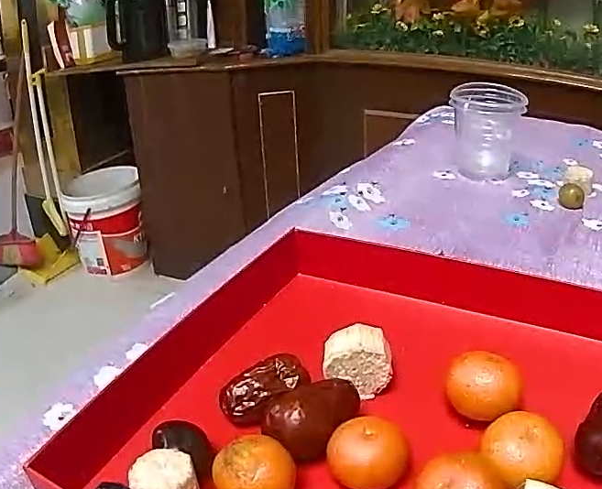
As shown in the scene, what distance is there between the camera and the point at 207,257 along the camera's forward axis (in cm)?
178.5

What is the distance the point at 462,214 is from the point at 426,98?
3.343 ft

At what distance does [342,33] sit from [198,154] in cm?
53.7

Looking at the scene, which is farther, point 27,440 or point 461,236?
point 461,236

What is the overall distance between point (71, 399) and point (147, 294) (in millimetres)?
1610

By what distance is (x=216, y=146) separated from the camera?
159.7cm

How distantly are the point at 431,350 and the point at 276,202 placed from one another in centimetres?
139.7

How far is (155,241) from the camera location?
1885mm

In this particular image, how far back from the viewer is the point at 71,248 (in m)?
2.07

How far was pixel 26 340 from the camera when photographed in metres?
1.66

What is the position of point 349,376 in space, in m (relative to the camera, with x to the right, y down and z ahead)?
(0.023, 0.063, 0.264)

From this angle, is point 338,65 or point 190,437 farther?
point 338,65

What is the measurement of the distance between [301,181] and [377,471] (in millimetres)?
1488

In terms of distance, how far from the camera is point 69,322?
171.8 centimetres

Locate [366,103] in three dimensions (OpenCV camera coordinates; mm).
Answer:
(170, -386, 1492)

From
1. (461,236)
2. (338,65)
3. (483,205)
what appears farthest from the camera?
(338,65)

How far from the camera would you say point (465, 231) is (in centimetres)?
43.2

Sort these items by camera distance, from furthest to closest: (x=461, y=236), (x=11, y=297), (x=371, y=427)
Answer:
(x=11, y=297), (x=461, y=236), (x=371, y=427)

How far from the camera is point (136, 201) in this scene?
1.87 m

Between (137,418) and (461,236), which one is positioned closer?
(137,418)

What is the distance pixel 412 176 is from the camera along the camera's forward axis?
1.778ft

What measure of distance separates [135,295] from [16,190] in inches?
39.86

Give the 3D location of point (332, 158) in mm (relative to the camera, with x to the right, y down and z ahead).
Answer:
(86, -248, 1621)
